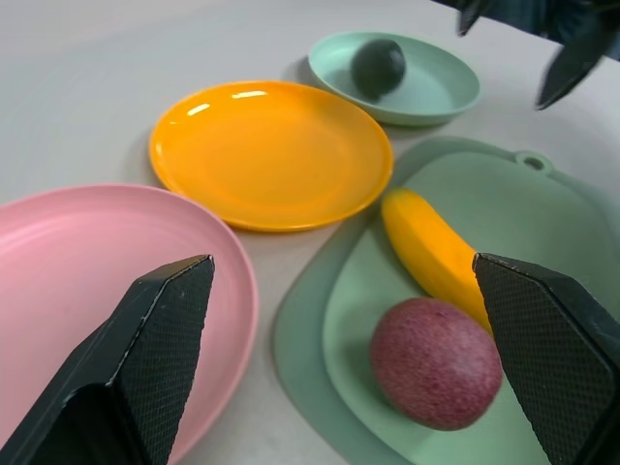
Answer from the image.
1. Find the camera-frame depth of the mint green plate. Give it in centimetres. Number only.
43.0
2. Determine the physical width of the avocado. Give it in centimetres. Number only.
5.7
